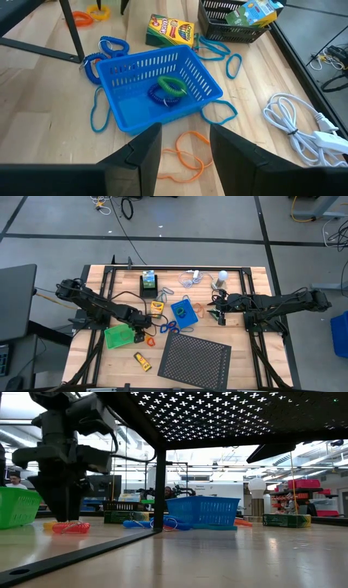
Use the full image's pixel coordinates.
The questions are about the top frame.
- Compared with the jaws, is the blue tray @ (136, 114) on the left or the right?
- Left.
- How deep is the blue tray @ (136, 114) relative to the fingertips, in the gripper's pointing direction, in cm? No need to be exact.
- Something like 15 centimetres.
